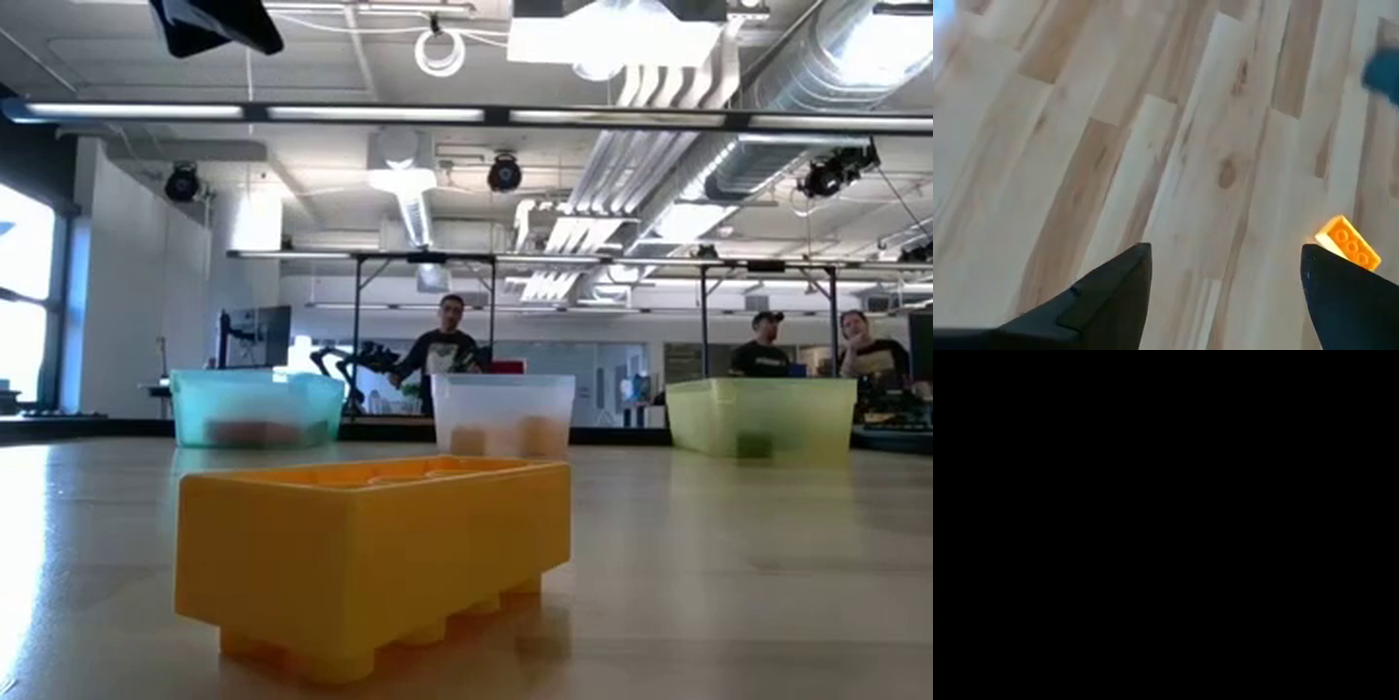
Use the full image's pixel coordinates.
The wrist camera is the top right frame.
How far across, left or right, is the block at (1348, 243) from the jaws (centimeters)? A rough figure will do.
Right: 15 cm

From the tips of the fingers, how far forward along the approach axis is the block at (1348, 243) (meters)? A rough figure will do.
0.24 m

